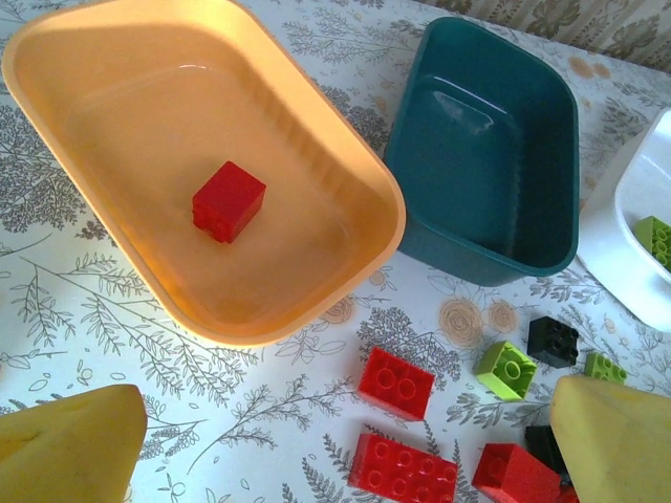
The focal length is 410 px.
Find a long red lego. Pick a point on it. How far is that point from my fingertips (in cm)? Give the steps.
Where the fingertips would meet: pixel (346, 401), depth ≈ 9.4 cm
Long red lego: pixel (394, 385), depth ≈ 26.6 cm
Forward = object depth - fingertip depth = 26.6 - 9.4 = 17.2 cm
Right of the fingertips ≈ 3.5 cm
Down from the fingertips ≈ 5.3 cm
Straight-line distance = √(forward² + right² + down²) = √(17.2² + 3.5² + 5.3²) = 18.3 cm
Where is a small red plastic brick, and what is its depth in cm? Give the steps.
Pixel: (229, 199)
Edges: (204, 229), (250, 175)
Apparent size = √((250 - 204)² + (229 - 175)²) = 71 px
Real size ≈ 4.9 cm
Distance from the camera = focal length × real size / apparent size = 410 × 4.9 / 71 = 28.3 cm
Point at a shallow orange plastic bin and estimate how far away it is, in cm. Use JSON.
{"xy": [145, 93], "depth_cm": 31.5}
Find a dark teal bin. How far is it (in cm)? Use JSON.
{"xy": [480, 156], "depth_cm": 40.8}
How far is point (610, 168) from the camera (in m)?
0.426
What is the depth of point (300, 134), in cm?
31.2
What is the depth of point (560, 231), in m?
0.325
